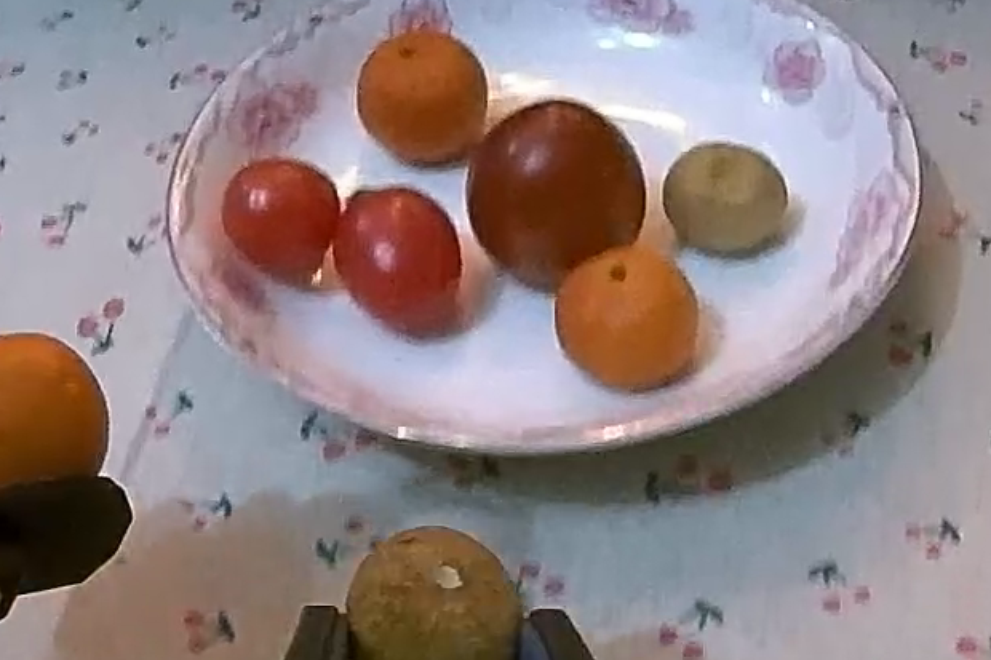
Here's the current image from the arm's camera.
If the dark red round fruit at column 280, row 210 slid sideways at a constant speed, which way, right or left, would get it out of the photo later?
right

If a sensor reports each object's distance from the lens in meters, which reading would be lower, the small orange at column 13, row 411 or the dark red round fruit at column 280, row 210?
the small orange

Suppose another picture is butted against this photo's right edge. Is the white floral plate at column 680, row 50 nearer that shared border than the opposite edge?
yes

From the camera's viewpoint, should the small orange at column 13, row 411 be moved right or left to close the sideways gap to the dark red round fruit at column 280, row 210?
right

Which vertical edge of the picture, left or right, is furthest from the small orange at column 13, row 411?
right

